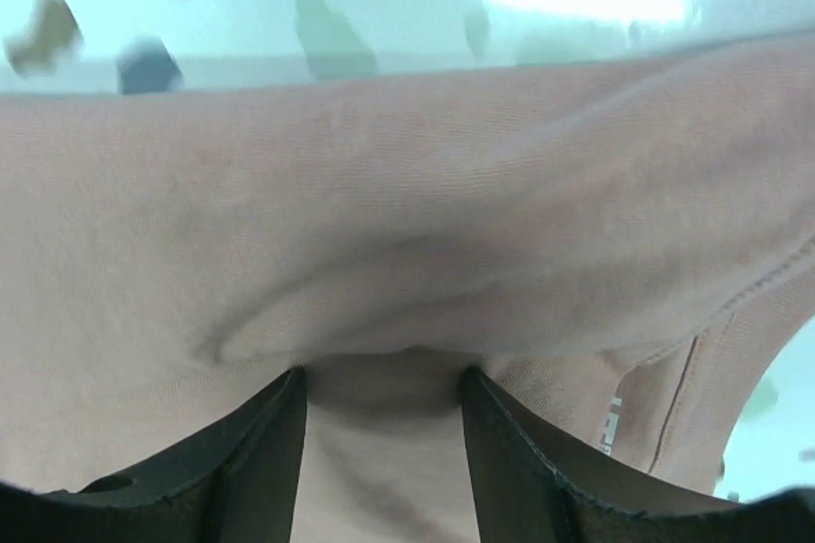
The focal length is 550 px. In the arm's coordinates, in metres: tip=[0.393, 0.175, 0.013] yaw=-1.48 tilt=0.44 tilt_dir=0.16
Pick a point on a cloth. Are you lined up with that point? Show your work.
Cloth: pixel (593, 232)
Where the gripper would land: (382, 382)
Offset right in the picture ≈ 0.049 m
Offset up in the picture ≈ 0.044 m
Picture right, in the arm's axes = (cos(yaw), sin(yaw)) = (cos(-1.48), sin(-1.48)) = (0.091, -0.996)
Picture up, in the arm's axes = (-sin(yaw), cos(yaw)) = (0.996, 0.091)
Move = offset right × picture right + offset up × picture up = 0.049 × (0.091, -0.996) + 0.044 × (0.996, 0.091) = (0.048, -0.045) m
Goal = tip + move = (0.393, 0.175) + (0.048, -0.045) = (0.441, 0.130) m
Length of the move = √(0.048² + (-0.045)²) = 0.066 m
Lined up (within 0.02 m)? 0.066 ≥ 0.02, so no
